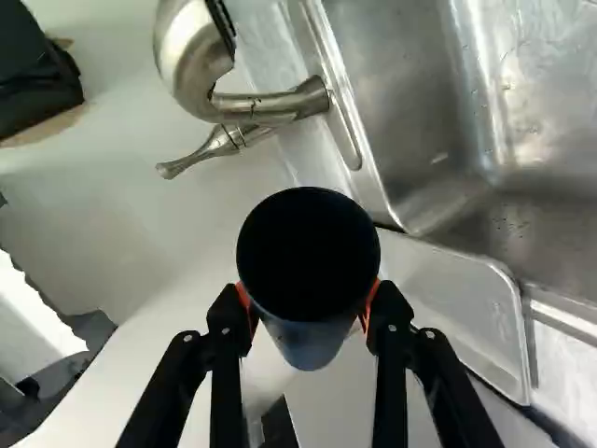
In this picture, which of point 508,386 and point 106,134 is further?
point 106,134

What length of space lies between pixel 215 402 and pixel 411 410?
0.39 meters

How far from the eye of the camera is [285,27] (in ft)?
1.20

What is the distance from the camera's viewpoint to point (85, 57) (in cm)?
32.8

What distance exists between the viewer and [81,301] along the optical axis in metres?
0.40

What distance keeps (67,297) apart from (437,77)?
720 millimetres

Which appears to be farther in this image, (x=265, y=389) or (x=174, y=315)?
(x=265, y=389)

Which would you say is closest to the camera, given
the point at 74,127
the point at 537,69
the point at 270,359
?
the point at 537,69

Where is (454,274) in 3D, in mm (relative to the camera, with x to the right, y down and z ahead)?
(191, 54, 287)

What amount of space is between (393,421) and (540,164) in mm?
424

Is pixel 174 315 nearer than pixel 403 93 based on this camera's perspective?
No

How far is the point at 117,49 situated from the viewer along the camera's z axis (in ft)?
1.11

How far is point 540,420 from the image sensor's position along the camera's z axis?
11.28 inches

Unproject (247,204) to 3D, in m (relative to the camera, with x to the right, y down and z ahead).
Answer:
(-0.121, -0.058, 0.454)

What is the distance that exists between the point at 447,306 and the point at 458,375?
0.31 m

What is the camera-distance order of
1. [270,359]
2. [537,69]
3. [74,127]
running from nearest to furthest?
[537,69]
[74,127]
[270,359]

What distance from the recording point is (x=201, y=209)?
16.81 inches

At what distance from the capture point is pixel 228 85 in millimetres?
396

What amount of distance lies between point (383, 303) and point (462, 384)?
0.05 meters

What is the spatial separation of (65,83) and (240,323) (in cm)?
44.2

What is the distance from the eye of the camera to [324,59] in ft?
1.03

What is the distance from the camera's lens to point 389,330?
0.398 feet

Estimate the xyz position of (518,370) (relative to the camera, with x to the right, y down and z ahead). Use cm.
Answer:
(27.7, 18.0, 28.4)
